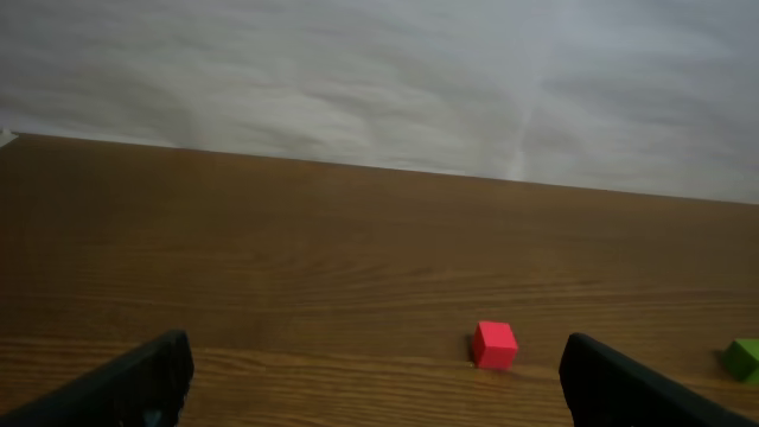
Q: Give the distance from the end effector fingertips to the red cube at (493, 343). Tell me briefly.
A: Looks like 9.3 inches.
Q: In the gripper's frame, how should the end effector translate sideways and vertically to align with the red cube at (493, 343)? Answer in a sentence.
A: It's 3.6 inches to the right and 5.9 inches down.
